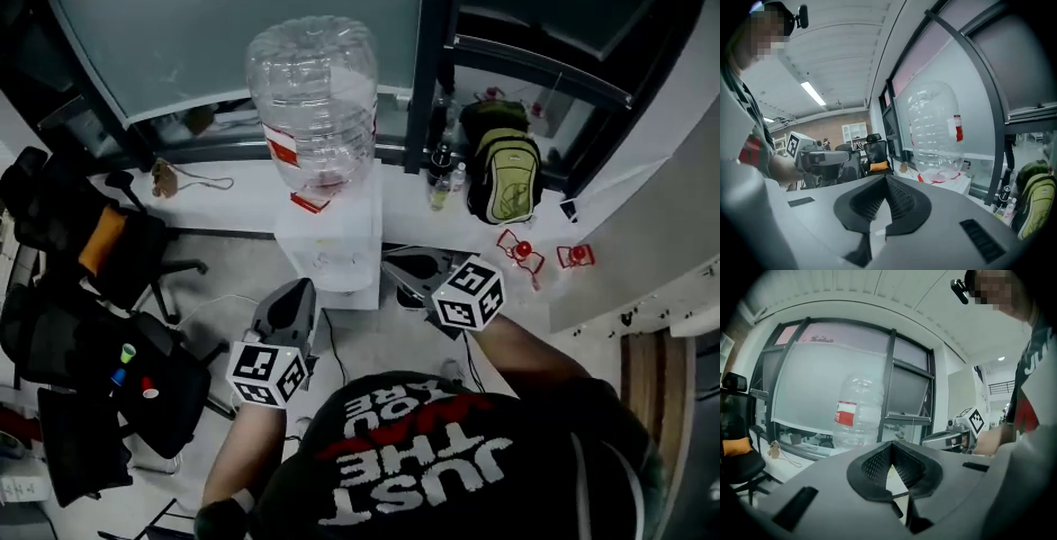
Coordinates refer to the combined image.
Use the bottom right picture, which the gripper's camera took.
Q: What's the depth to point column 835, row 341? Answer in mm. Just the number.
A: 863
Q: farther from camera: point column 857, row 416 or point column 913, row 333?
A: point column 913, row 333
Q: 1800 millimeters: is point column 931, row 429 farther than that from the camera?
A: no
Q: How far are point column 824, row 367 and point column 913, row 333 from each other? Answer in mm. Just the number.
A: 1523
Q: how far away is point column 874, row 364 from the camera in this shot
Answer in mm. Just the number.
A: 1053
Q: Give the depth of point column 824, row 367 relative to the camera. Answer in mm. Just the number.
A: 821
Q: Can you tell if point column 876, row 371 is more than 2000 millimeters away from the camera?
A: no
